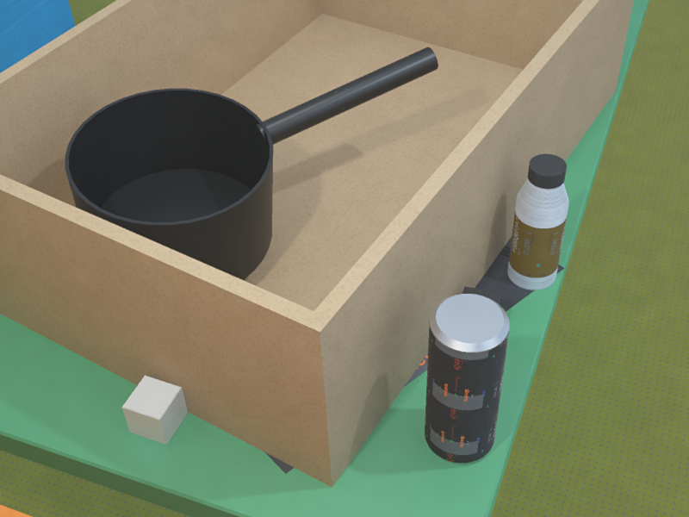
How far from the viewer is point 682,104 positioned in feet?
7.591

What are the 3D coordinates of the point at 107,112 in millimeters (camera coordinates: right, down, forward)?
(-206, -127, 792)

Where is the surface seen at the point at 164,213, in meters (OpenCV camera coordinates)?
(-0.164, -0.041, 0.834)

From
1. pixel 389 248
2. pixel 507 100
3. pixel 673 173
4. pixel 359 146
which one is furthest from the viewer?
pixel 673 173

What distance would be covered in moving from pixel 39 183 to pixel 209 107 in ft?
0.589

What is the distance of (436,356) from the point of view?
2.011 feet

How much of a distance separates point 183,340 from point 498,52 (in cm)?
59.3

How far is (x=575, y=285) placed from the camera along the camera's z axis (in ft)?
6.108

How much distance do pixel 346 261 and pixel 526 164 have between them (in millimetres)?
185

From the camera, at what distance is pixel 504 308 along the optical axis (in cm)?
79.6

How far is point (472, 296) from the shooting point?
62.2cm

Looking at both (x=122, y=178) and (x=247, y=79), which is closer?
(x=122, y=178)

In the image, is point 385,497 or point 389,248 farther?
point 385,497

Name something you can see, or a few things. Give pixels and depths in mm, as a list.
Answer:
- pot (202, 164): 870 mm
- cube (155, 409): 687 mm

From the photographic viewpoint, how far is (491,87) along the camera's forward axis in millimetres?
1043

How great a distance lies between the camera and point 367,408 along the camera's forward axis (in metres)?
0.678

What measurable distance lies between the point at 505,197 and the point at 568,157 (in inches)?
7.12

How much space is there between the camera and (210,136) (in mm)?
843
